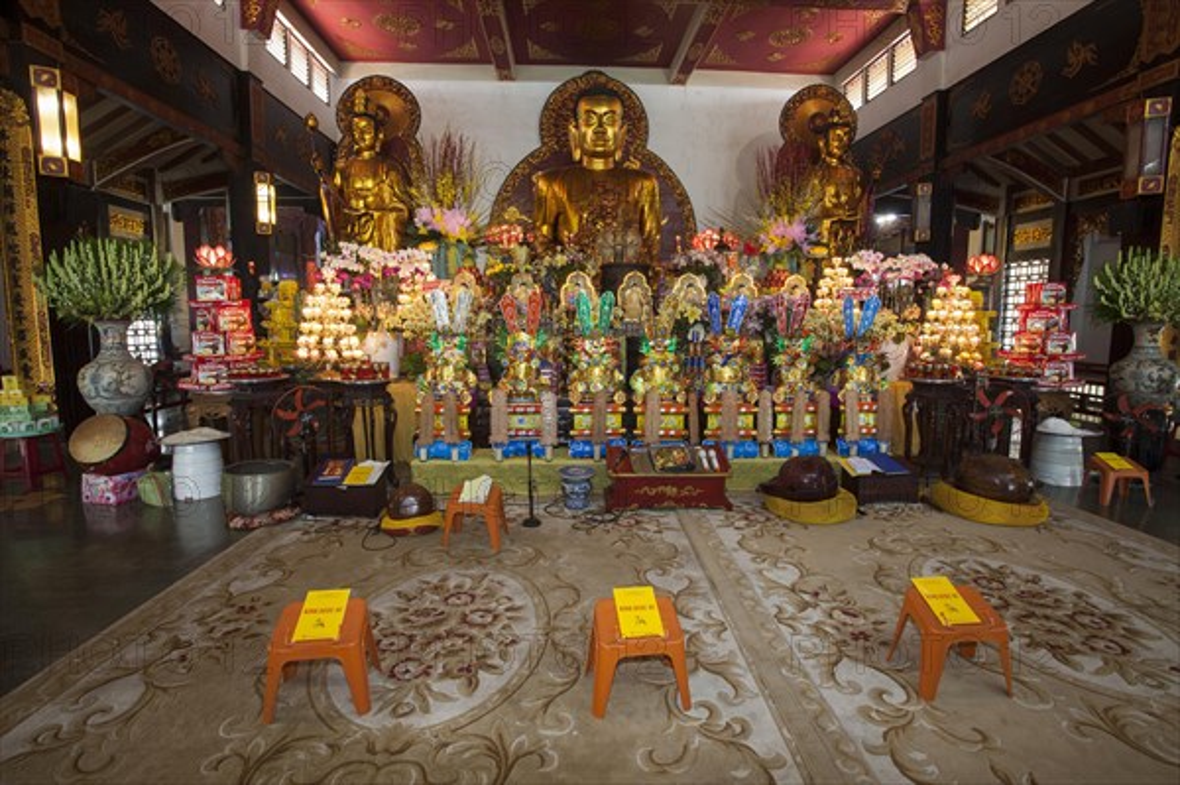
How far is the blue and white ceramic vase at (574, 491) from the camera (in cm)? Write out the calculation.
Endpoints: (576, 465), (576, 511)
True size ≈ 30.1 cm
Size in pixels = 511 - 465 = 46 px
Focal length ≈ 620 px
Distance from the camera = focal length · true size / size in pixels = 620 · 30.1 / 46 = 405.7 cm
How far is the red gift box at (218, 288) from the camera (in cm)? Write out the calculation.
Endpoints: (194, 289), (241, 288)
True size ≈ 36.3 cm
Size in pixels = √((241 - 194)² + (289 - 288)²) = 47 px
Distance from the camera = focal length · true size / size in pixels = 620 · 36.3 / 47 = 478.9 cm
